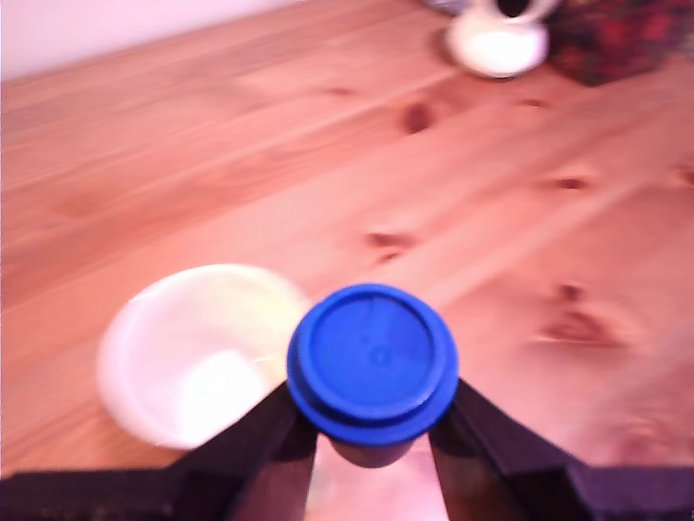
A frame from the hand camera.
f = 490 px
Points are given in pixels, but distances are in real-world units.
The distance from the spot at (683, 309) to the spot at (463, 373) is 15.8 cm.
Given the spot at (350, 280) and the spot at (380, 386), the farther one from the lens is the spot at (350, 280).
The camera sees the spot at (463, 373) at a depth of 28.1 cm.
The range from the camera to the spot at (683, 309) is 31.8 cm.
The distance between the lens and the spot at (60, 79) is 42.1 cm.
The actual distance between the spot at (60, 79) and the spot at (383, 36) is close to 29.9 cm.
The image puts the spot at (16, 99) at a depth of 40.3 cm.
Seen from the camera, the spot at (383, 36) lies at a depth of 49.7 cm.
